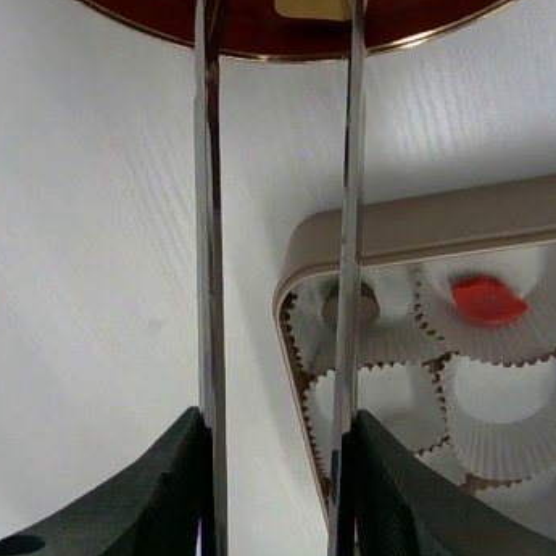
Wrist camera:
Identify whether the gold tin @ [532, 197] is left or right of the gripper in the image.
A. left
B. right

B.

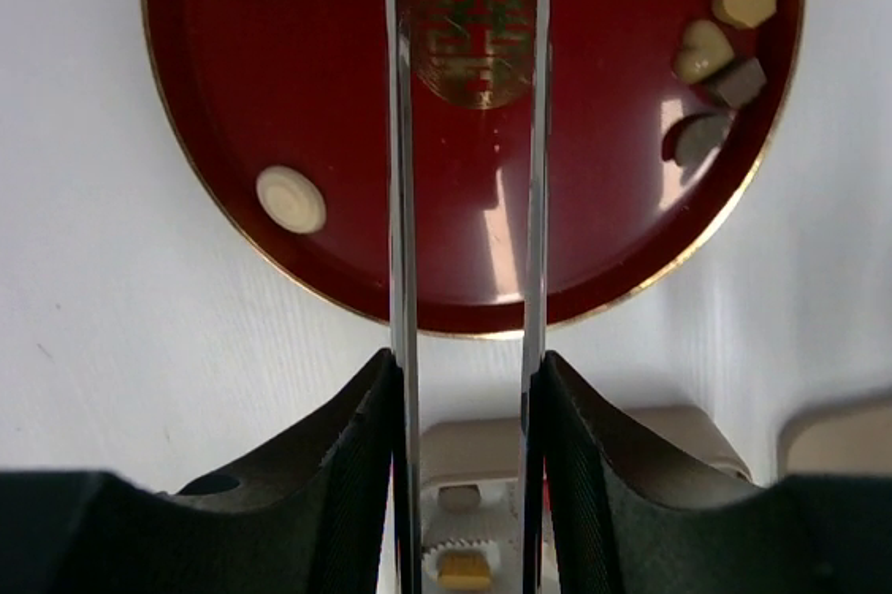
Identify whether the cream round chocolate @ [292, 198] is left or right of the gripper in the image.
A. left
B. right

A.

